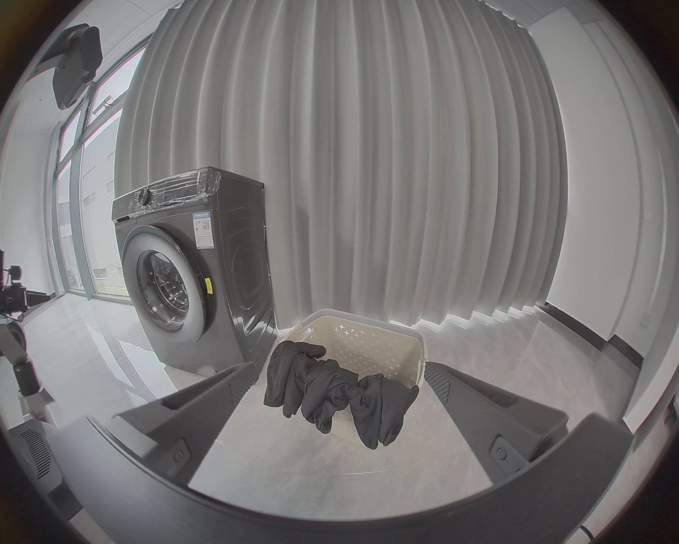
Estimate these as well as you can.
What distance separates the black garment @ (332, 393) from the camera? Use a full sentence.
The black garment @ (332, 393) appears at a camera distance of 36.6 centimeters.

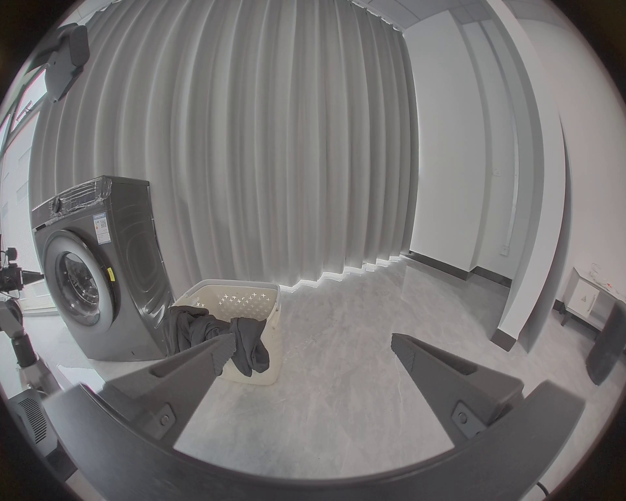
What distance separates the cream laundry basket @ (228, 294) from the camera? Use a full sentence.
The cream laundry basket @ (228, 294) appears at a camera distance of 68.8 centimeters.

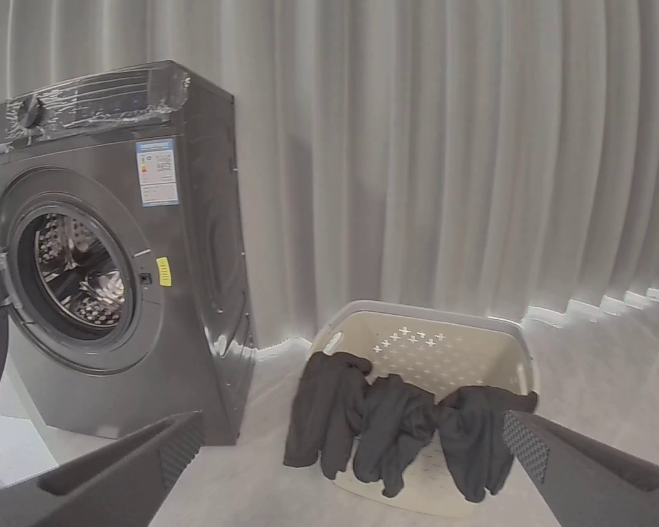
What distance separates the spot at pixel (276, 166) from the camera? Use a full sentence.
The spot at pixel (276, 166) appears at a camera distance of 96.6 centimeters.

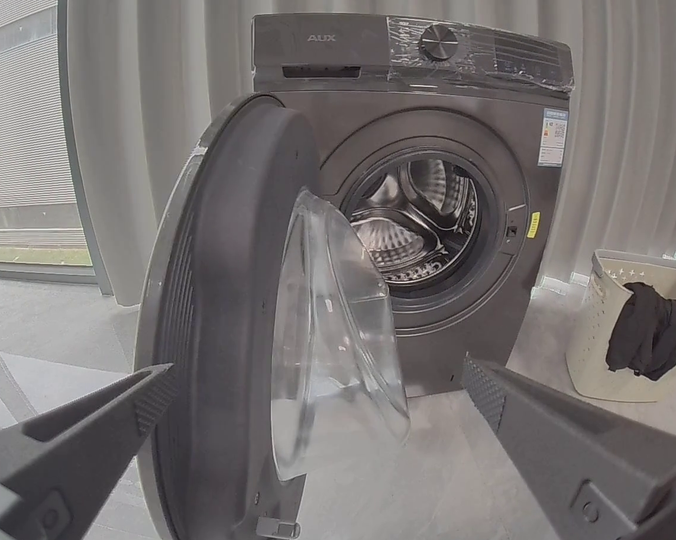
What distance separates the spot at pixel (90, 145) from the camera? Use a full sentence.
The spot at pixel (90, 145) appears at a camera distance of 73.9 centimeters.

